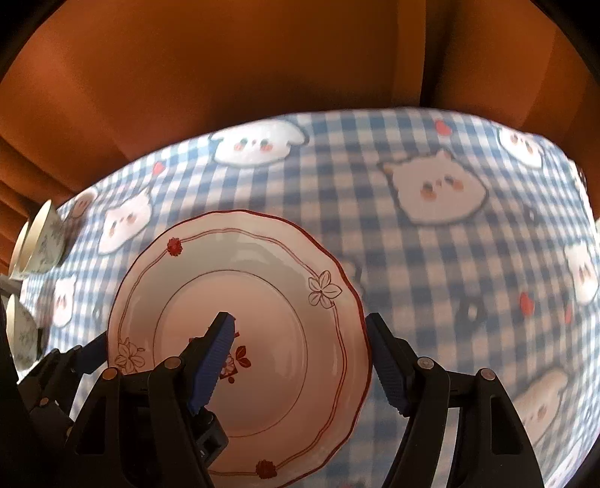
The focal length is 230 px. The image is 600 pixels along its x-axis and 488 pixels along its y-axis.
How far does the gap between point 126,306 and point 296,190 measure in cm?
16.5

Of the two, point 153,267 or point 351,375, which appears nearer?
point 351,375

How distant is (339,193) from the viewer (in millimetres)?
180

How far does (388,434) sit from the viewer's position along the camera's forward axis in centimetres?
10.6

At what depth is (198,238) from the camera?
0.15 meters

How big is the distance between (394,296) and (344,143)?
0.493 feet

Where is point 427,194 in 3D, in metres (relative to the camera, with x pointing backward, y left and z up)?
(-0.168, -0.109, 0.053)

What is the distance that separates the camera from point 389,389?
0.249 feet

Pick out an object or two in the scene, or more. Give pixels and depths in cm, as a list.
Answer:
- tablecloth [450,262]: 14.3 cm

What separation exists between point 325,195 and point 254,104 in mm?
145

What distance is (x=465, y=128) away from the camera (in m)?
0.18

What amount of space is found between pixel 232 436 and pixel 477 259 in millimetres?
213

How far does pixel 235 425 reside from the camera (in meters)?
0.11

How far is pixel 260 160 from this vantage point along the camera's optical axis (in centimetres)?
21.1

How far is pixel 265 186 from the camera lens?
195 millimetres

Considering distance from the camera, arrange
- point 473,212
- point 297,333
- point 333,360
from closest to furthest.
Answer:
point 333,360 → point 297,333 → point 473,212

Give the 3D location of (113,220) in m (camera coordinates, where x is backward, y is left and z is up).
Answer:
(-0.221, 0.234, 0.047)

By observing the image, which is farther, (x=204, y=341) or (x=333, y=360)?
(x=333, y=360)
